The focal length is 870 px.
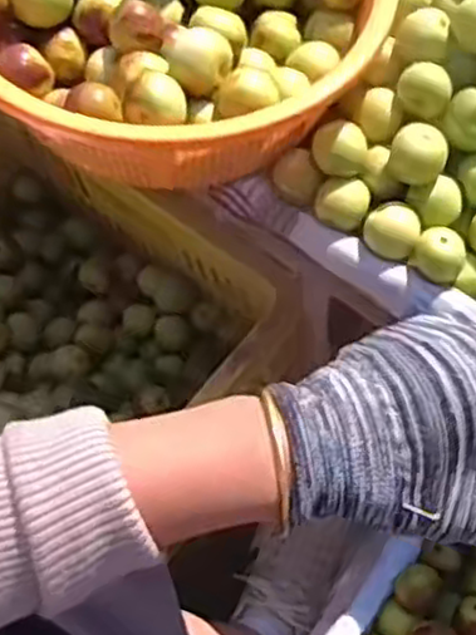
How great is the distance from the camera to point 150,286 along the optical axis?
2.645 feet

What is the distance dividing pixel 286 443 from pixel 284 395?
2.0 centimetres

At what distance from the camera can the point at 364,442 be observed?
0.320 metres

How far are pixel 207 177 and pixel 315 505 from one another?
26.2 centimetres

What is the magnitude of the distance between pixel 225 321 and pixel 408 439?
476 millimetres

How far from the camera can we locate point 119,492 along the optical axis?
315 mm

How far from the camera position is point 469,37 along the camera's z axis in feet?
1.705

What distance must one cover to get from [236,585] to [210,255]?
0.305m

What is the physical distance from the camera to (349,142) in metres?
0.511

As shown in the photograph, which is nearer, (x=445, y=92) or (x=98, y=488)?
(x=98, y=488)

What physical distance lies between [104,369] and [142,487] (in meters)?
0.474

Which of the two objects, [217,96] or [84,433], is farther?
[217,96]

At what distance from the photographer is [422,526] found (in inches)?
12.75

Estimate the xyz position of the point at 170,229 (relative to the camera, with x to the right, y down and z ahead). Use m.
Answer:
(-0.054, -0.071, 0.735)

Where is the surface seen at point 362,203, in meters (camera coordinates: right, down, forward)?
(0.074, -0.067, 0.521)

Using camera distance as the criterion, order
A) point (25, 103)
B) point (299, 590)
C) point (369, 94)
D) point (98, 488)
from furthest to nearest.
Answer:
point (299, 590) → point (369, 94) → point (25, 103) → point (98, 488)

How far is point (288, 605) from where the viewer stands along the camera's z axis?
725 mm

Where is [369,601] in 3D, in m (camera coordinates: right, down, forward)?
(0.093, 0.201, 0.599)

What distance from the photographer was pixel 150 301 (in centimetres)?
81.2

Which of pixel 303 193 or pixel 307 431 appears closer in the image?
pixel 307 431

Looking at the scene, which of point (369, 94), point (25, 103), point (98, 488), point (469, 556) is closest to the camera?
point (98, 488)

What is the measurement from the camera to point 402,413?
319 mm

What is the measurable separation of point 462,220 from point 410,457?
25.0cm
